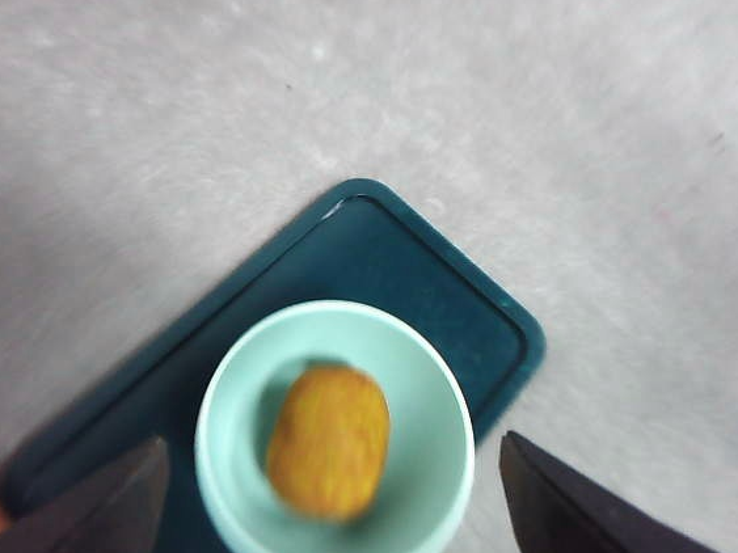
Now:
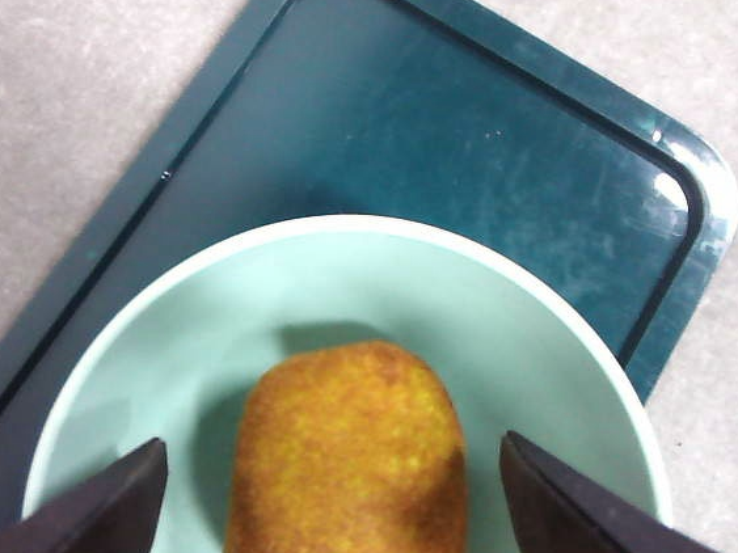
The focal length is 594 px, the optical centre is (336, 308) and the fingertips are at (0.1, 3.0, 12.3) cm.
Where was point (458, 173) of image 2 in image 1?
[408, 305]
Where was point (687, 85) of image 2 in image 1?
[531, 289]
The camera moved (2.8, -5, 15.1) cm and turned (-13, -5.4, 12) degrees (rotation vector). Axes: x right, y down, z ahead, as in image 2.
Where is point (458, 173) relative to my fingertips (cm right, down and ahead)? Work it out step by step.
In image 1: (408, 305)
Lens distortion: small, but the shift is too small to rely on once the turn is undone
Depth ~ 18.4 cm
Right of the camera = (x - centre x) * depth / focal length = (458 - 336) * 18.4 / 594 = 3.8 cm
Down from the camera = (y - centre y) * depth / focal length = (173 - 308) * 18.4 / 594 = -4.2 cm
Offset = (right, down, depth) - fingertips = (3.8, -4.2, 18.4) - (0.1, 3.0, 12.3) = (3.7, -7.2, 6.1) cm
Between the fingers? no
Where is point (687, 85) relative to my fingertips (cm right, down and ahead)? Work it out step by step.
In image 1: (531, 289)
Lens distortion: small
Corrected for the turn = (531, 289) rotated by (13, 5.4, -12) degrees = (581, 98)
Shift in x = 581 - 687 = -106 px
Pixels from centre = 581 - 336 = 245 px
Depth = (focal length * move right - pixels from centre * move ahead) / shift = (594 * 2.8 - 245 * 15.1) / (-106) = (1663.2 - 3699.5) / (-106) = -2036.3 / (-106) = 19.2 cm
Right of the camera = (x - centre x) * depth / focal length = (687 - 336) * 19.2 / 594 = 11.3 cm
Down from the camera = (y - centre y) * depth / focal length = (85 - 308) * 19.2 / 594 = -7.2 cm
Offset = (right, down, depth) - fingertips = (11.3, -7.2, 19.2) - (0.1, 3.0, 12.3) = (11.2, -10.2, 6.9) cm
Between the fingers? no
